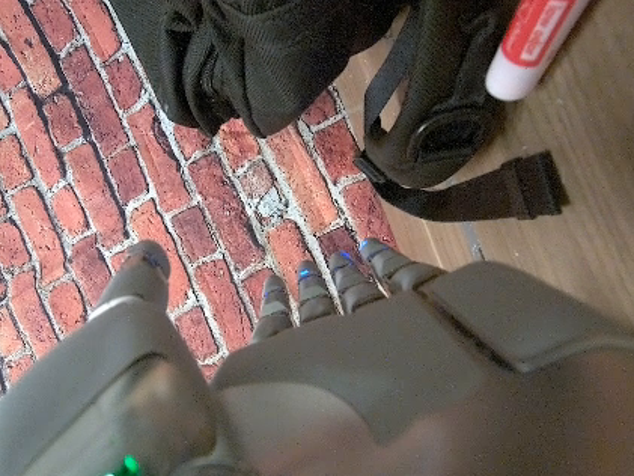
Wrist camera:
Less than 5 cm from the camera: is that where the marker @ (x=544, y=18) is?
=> no
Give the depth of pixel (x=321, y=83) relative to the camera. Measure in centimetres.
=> It's about 15.4 cm away.
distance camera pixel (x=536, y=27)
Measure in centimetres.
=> Depth: 12.0 cm.
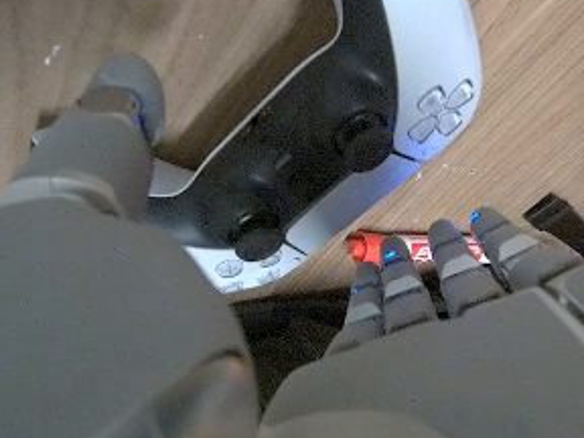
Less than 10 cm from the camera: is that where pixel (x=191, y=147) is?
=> no
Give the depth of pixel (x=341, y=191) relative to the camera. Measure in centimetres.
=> It's about 17.1 cm away.
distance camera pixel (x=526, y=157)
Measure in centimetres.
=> Depth: 26.3 cm.
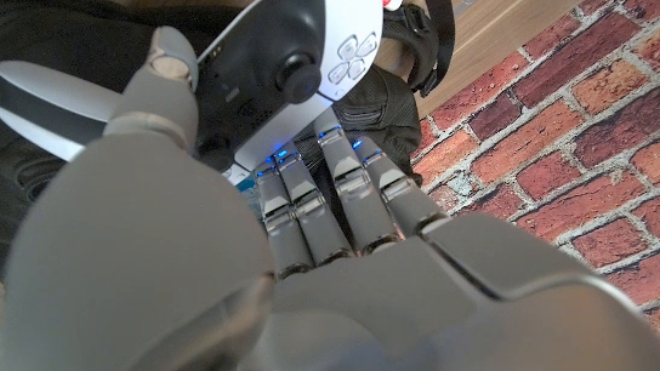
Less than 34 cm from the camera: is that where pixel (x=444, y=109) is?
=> no
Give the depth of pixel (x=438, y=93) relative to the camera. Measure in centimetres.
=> It's about 58.7 cm away.
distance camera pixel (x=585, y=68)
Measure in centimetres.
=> Depth: 55.2 cm.
